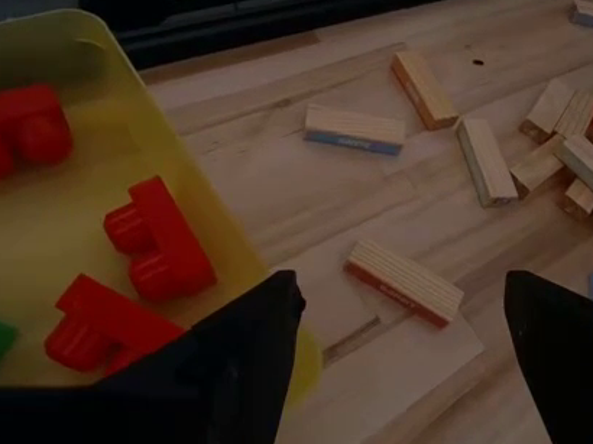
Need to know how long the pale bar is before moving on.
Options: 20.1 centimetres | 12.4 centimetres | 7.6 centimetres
7.6 centimetres
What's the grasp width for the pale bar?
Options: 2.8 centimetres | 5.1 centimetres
2.8 centimetres
